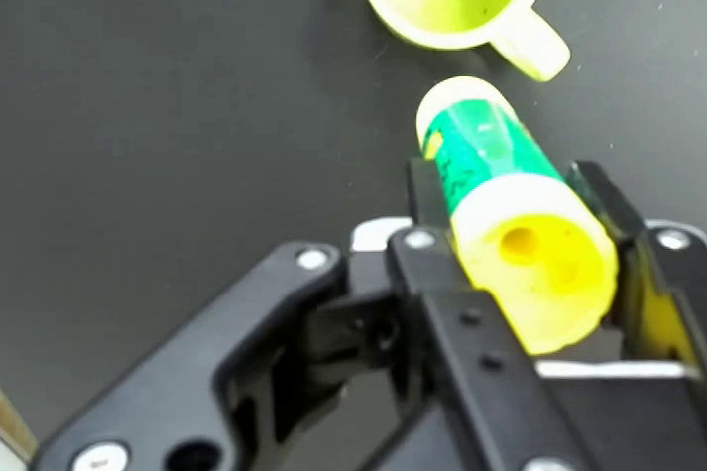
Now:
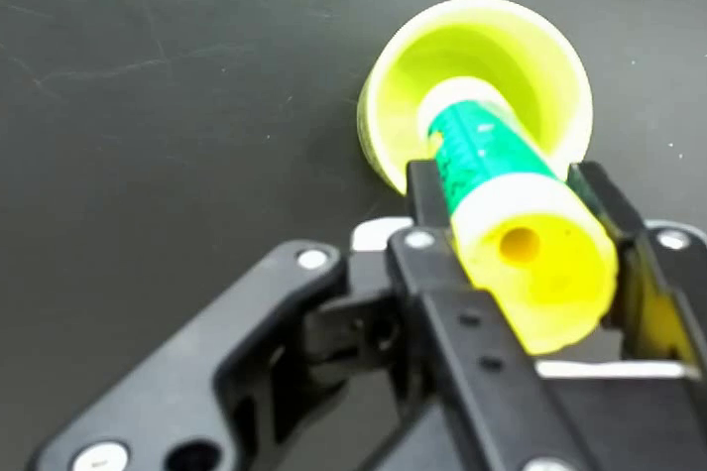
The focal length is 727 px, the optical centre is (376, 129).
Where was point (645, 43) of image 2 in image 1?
out of view
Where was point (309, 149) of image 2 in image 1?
[324, 1]
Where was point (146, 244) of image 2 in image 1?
[188, 83]
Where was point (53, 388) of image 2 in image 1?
[118, 200]
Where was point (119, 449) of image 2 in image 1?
on the gripper
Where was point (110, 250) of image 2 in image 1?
[159, 88]
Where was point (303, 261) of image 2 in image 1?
on the gripper
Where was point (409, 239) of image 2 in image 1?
on the gripper
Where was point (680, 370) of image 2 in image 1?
on the gripper
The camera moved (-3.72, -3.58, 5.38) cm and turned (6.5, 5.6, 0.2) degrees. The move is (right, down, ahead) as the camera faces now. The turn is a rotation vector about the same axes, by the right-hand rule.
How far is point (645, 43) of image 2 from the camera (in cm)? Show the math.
In image 1: out of view, so can't triangulate
Estimated depth ≈ 37.7 cm
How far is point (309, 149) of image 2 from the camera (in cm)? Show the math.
In image 1: (324, 1)
Lens distortion: small
With the camera's turn undone = (324, 1) rotated by (-6.5, -5.6, -0.2) degrees = (253, 84)
Shift in y = 84 - 149 = -65 px
Pixels from centre = 84 - 129 = -45 px
Depth = (focal length * move down - pixels from centre * move ahead) / shift = (727 * (-3.58) - (-45) * 5.38) / (-65) = (-2602.66 - (-242.1)) / (-65) = -2360.56 / (-65) = 36.3 cm
